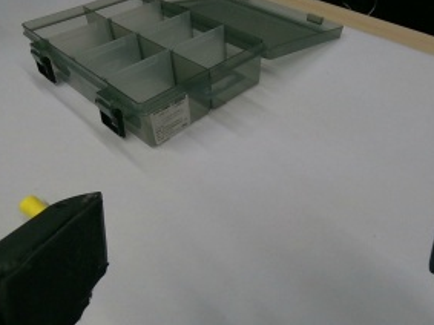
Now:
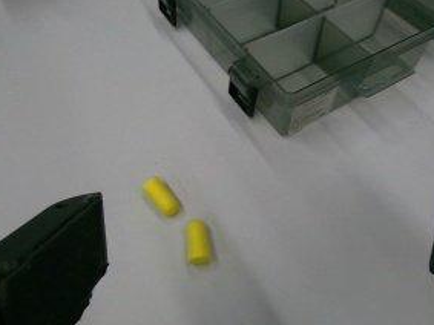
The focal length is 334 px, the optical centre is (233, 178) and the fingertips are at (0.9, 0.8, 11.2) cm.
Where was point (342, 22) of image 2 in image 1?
[191, 55]
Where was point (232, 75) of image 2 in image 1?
[99, 105]
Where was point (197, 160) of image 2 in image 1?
[75, 178]
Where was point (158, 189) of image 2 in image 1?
[36, 206]
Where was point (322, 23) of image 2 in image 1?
[171, 56]
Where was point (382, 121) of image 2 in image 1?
[237, 122]
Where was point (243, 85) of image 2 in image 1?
[107, 109]
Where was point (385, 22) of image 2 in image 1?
[230, 53]
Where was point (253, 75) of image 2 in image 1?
[114, 99]
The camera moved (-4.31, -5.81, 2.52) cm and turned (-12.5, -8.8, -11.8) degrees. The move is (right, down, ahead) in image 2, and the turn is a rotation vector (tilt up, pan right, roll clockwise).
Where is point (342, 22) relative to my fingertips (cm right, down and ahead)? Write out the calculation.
Match in image 1: (191, 55)
Lens distortion: small
Corrected for the turn = (191, 55) rotated by (12.5, 8.8, 11.8) degrees = (278, -37)
Disparity in x = 278 - 342 = -64 px
Pixels from centre = 278 - 233 = 45 px
Depth = (focal length · move right - pixels from centre · move ahead) / disparity = (334 · (-4.31) - 45 · 2.52) / (-64) = (-1439.54 - 113.4) / (-64) = -1552.94 / (-64) = 24.3 cm
Right of the camera ≈ 8.0 cm
Down from the camera ≈ -11.5 cm
Offset = (right, down, depth) - fingertips = (8.0, -11.5, 24.3) - (0.9, 0.8, 11.2) = (7.1, -12.3, 13.1) cm
Between the fingers? no
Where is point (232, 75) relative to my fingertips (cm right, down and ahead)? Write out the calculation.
Match in image 1: (99, 105)
Lens distortion: small
Corrected for the turn = (99, 105) rotated by (12.5, 8.8, 11.8) degrees = (173, 7)
Disparity in y = 7 - 75 = -68 px
Pixels from centre = 7 - 178 = -171 px
Depth = (focal length · move down - pixels from centre · move ahead) / disparity = (334 · (-5.81) - (-171) · 2.52) / (-68) = (-1940.54 - (-430.92)) / (-68) = -1509.62 / (-68) = 22.2 cm
Right of the camera = (x - centre x) · depth / focal length = (232 - 233) · 22.2 / 334 = -0.1 cm
Down from the camera = (y - centre y) · depth / focal length = (75 - 178) · 22.2 / 334 = -6.8 cm
Offset = (right, down, depth) - fingertips = (-0.1, -6.8, 22.2) - (0.9, 0.8, 11.2) = (-1.0, -7.6, 11.0) cm
Between the fingers? no
